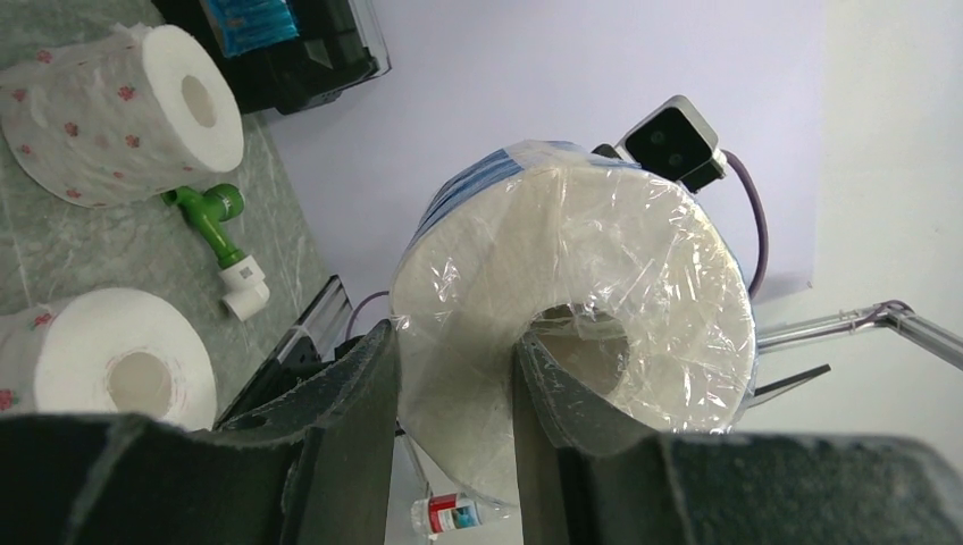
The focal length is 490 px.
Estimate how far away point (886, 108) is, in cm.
79.5
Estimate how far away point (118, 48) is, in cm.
32.5
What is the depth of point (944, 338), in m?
0.77
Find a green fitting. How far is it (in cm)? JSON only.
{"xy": [209, 209], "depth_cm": 50.1}
